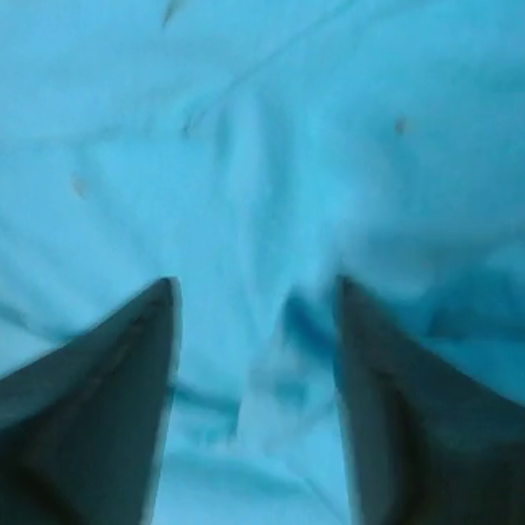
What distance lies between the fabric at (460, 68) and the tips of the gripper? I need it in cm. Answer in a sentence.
The distance from the fingertips to the fabric is 8.1 cm.
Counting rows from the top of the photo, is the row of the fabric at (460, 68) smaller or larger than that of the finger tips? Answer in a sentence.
The row number is smaller for the fabric at (460, 68).
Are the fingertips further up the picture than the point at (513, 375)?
Yes.
